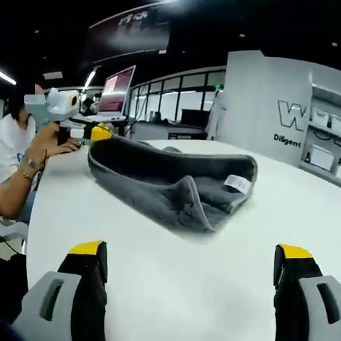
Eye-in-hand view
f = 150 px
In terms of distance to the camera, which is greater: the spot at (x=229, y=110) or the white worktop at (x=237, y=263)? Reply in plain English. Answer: The spot at (x=229, y=110) sits farther back.
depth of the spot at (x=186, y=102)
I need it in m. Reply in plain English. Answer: 4.18 metres from the camera.
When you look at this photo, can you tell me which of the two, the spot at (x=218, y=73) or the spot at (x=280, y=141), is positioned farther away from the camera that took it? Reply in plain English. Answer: The spot at (x=218, y=73) is farther.
